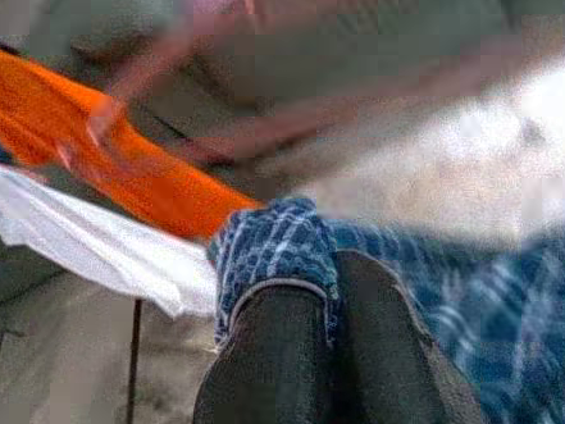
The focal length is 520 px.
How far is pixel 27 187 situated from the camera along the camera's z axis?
64.1 cm

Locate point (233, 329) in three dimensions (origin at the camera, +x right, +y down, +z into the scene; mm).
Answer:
(-7, 16, 71)

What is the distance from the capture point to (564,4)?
992 millimetres

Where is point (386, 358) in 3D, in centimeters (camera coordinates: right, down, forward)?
(1.3, 1.8, 6.3)

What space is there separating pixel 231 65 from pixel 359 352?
0.92 m

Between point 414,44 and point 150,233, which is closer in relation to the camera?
point 150,233

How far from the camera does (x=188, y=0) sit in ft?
3.13

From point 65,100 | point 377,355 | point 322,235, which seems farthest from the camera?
point 65,100

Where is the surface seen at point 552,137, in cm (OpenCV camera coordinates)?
(45.9, -12.6, 89.1)

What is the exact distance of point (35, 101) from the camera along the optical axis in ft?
2.27

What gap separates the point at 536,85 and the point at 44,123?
2.735 ft

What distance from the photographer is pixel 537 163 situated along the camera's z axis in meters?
0.88

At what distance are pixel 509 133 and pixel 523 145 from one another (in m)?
0.04

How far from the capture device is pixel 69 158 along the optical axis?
29.88 inches

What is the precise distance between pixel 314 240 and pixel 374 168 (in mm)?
996

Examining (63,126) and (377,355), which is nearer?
(377,355)

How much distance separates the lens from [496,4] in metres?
0.94

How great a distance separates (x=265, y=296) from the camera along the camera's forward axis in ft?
0.23

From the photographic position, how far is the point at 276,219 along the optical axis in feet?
0.28

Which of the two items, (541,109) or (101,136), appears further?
(541,109)

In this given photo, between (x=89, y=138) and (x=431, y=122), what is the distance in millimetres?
652

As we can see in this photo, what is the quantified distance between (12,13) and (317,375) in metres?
1.19

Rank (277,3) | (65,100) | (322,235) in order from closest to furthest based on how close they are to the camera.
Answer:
1. (322,235)
2. (65,100)
3. (277,3)
